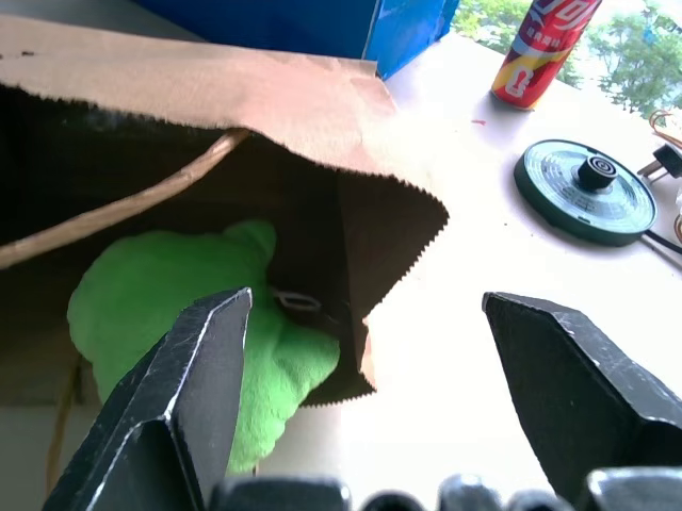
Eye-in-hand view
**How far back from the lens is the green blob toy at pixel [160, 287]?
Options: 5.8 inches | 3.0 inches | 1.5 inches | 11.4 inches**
5.8 inches

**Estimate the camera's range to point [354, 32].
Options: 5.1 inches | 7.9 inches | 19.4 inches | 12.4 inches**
12.4 inches

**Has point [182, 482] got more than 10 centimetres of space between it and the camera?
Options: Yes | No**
No

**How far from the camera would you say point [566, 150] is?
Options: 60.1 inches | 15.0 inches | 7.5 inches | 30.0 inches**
15.0 inches

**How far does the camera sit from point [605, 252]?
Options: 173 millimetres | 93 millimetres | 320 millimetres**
320 millimetres

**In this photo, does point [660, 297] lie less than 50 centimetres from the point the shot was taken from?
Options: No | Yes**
Yes

